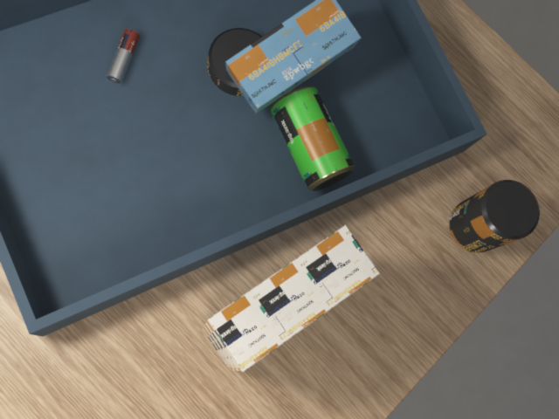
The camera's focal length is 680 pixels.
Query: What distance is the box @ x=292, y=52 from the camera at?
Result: 0.823m
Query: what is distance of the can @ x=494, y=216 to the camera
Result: 0.814m
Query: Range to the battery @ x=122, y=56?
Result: 0.884m
